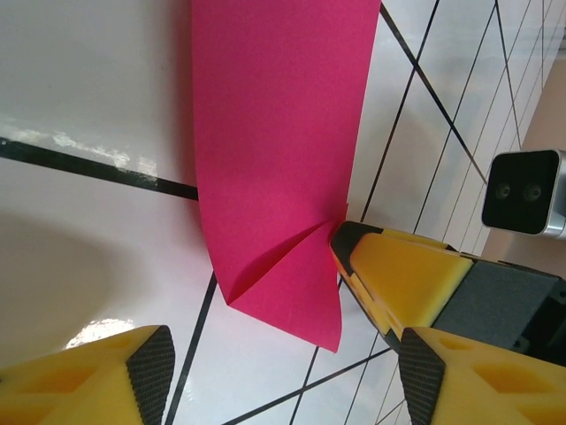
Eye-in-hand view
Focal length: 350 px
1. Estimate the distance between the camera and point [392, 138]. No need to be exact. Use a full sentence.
The distance between the camera and point [392, 138] comes out to 0.20 meters.
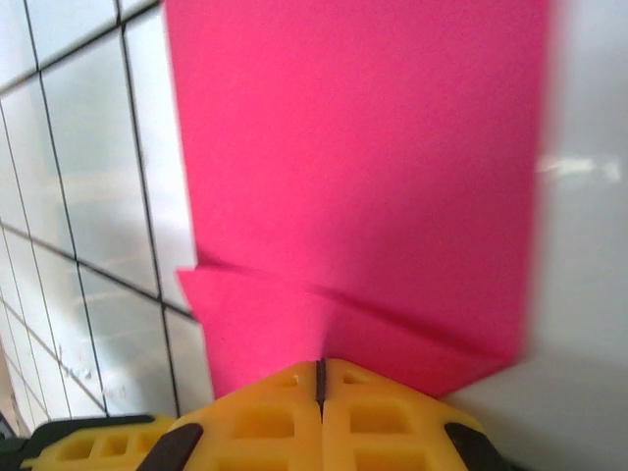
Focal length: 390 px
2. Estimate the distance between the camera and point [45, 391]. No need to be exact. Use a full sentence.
The distance between the camera and point [45, 391] comes out to 0.38 meters.
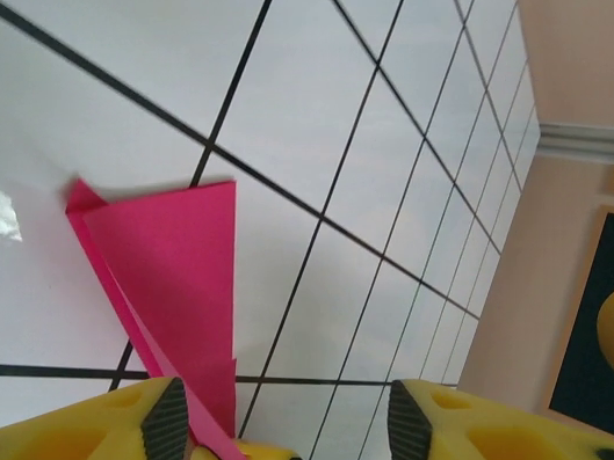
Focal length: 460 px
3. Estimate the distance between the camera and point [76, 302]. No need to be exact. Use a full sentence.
The distance between the camera and point [76, 302] comes out to 0.16 meters.
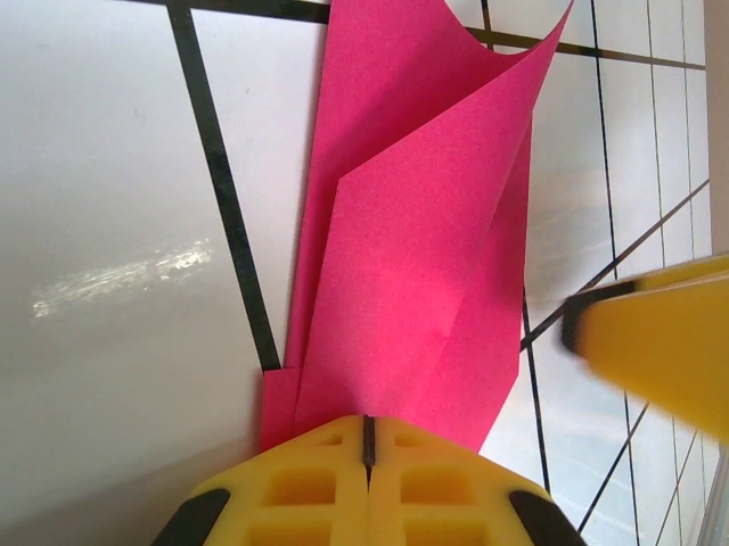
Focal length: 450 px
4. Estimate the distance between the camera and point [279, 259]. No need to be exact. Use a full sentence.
The distance between the camera and point [279, 259] comes out to 0.09 meters.
